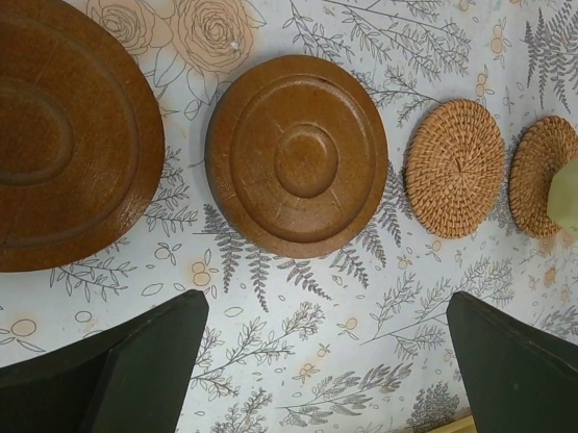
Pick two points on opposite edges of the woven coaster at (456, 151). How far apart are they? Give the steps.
Physical size ≈ 9.7 cm
Opposite edges: (455, 100), (455, 237)
Size in the image = 237 − 100 = 137 px
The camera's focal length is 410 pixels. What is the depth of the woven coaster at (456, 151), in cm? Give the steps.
Depth = focal length × physical size ÷ size in the image = 410 × 9.7 ÷ 137 = 29.0 cm
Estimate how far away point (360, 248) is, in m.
0.264
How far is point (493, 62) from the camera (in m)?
0.300
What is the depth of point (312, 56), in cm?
21.3
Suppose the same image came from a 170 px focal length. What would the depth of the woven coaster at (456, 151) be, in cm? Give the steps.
Depth = focal length × physical size ÷ size in the image = 170 × 9.7 ÷ 137 = 12.0 cm
